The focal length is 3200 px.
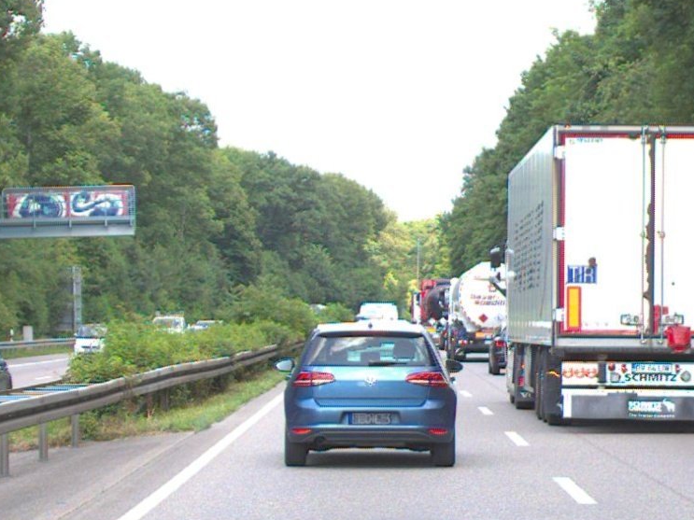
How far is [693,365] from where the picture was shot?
4083 cm

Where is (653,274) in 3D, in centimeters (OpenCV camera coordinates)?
(391, 19, 4085)

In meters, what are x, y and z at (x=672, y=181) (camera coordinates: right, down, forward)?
(4.15, -1.00, 40.87)

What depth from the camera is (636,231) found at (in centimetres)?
4086

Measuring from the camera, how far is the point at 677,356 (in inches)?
1609

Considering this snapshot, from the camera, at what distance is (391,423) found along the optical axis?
30.6 meters

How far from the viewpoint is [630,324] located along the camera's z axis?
40941mm

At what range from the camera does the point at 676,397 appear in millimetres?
40781

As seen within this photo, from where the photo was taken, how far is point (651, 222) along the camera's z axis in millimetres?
40854

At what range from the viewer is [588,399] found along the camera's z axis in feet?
141

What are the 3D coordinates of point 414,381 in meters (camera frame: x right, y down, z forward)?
(0.65, 1.16, 30.76)

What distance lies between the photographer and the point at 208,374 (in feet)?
166
